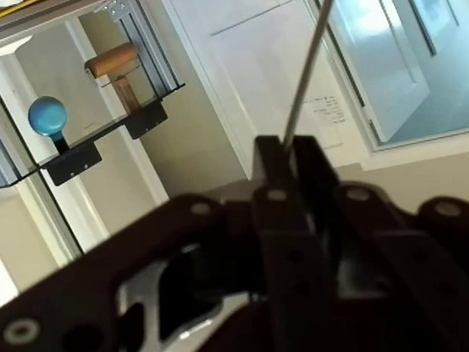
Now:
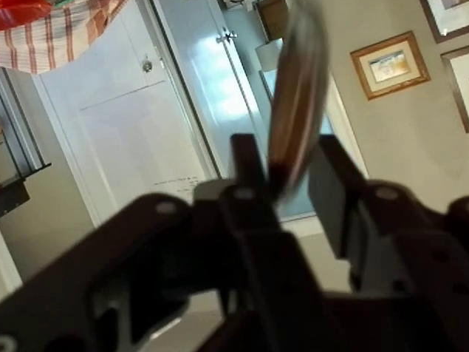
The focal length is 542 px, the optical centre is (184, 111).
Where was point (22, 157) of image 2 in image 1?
[158, 79]
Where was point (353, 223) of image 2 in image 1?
on the gripper
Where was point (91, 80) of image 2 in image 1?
[221, 4]
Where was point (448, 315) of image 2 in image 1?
on the gripper
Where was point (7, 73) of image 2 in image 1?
out of view
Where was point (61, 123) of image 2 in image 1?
[195, 50]
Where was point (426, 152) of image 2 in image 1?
out of view
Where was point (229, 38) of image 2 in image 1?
out of view
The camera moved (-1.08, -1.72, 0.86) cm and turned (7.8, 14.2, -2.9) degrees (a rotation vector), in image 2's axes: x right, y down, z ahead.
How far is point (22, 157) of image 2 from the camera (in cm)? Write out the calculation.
Same point in image 1: (158, 79)
Lens distortion: small
Without the rotation = (158, 79) rotated by (-7.8, -14.2, 2.9) degrees = (18, 149)
Parallax in y = 149 - 157 = -8 px, too small to triangulate
Depth by eye: about 108.9 cm
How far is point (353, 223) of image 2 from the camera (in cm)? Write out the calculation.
Same point in image 1: it moves with the camera, so can't triangulate
Depth by eye: about 13.3 cm
